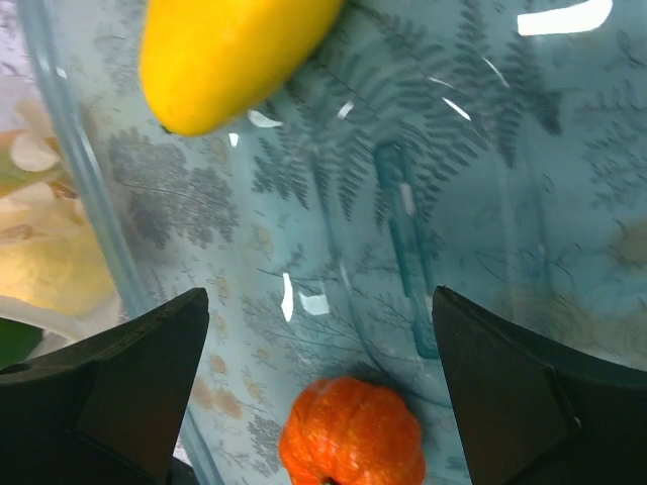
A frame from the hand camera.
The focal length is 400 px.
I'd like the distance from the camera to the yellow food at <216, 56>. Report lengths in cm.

14 cm

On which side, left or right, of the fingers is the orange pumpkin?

right

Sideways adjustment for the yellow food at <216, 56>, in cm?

left: 4 cm

